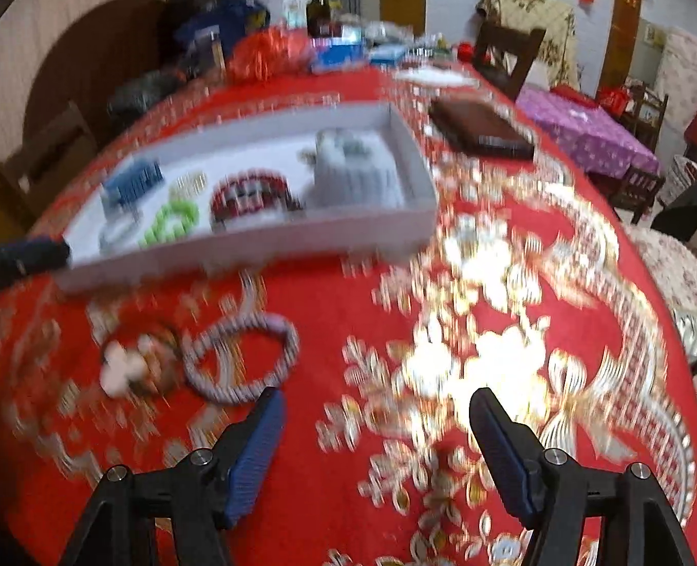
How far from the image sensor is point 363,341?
162 millimetres

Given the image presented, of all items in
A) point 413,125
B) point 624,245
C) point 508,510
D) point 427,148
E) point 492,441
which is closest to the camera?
point 508,510

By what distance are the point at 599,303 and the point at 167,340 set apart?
0.282 metres

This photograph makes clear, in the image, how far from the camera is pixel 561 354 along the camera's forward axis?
145mm

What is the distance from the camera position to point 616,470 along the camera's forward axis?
0.096m

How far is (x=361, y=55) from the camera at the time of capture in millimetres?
611

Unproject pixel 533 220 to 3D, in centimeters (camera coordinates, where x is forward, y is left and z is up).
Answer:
(22.1, -14.8, 5.4)

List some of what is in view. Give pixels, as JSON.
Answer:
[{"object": "purple bracelet", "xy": [241, 357]}]

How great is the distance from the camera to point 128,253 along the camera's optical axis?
186mm

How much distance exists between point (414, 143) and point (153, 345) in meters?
0.242

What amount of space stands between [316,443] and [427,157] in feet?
0.878

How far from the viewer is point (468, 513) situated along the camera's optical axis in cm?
10.1

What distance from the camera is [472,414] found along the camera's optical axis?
10.6cm

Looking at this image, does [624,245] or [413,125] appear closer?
[624,245]

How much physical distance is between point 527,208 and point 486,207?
3.9cm

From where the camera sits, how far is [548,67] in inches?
74.28

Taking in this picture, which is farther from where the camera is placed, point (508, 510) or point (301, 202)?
point (301, 202)

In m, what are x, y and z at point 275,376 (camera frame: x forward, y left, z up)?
(0.150, 0.037, -0.046)
